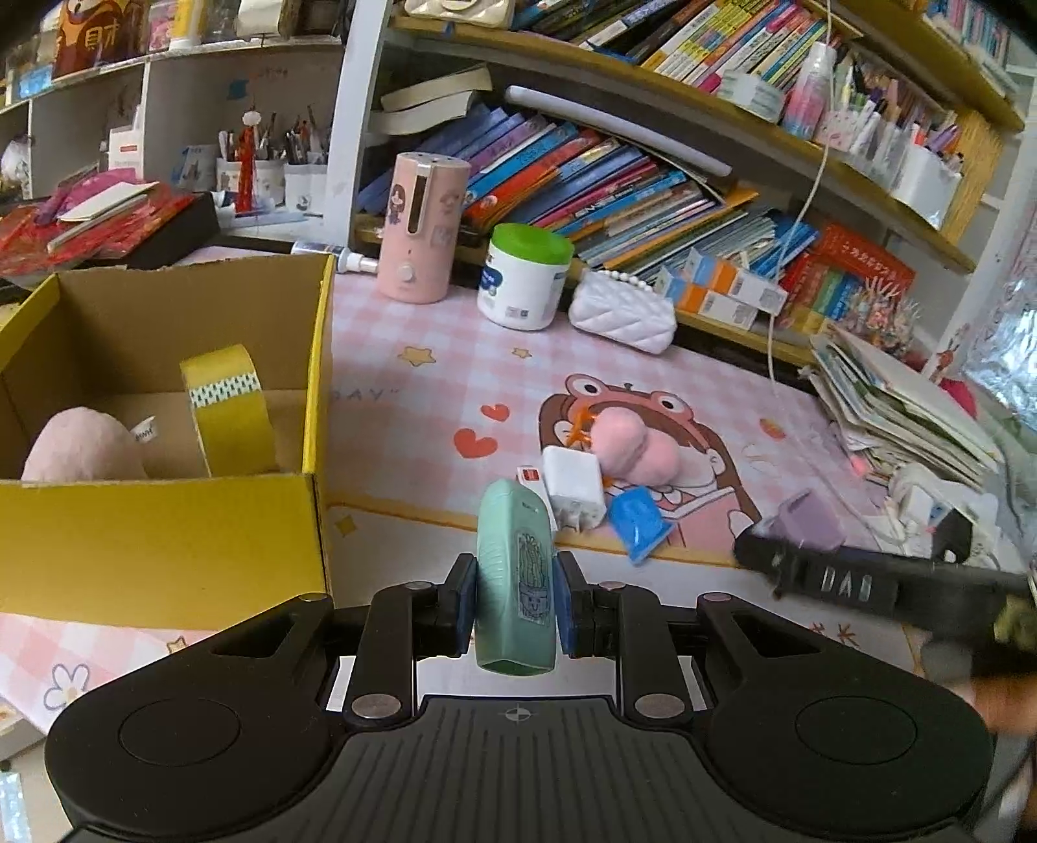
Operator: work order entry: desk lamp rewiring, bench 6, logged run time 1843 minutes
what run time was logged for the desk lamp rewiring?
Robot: the logged run time was 1843 minutes.
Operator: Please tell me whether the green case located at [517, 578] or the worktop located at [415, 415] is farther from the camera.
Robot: The worktop
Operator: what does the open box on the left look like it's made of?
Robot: it looks like it's made of cardboard.
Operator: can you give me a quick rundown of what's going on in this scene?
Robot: a black two-fingered gripper is holding a mint green object over a cluttered desk. there's an open box on the left and a few small things lying in the middle, including a white plug and a blue packet. behind them are shelves packed with books, pens and other bits.
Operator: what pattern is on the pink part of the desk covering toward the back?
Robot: pink and white checks
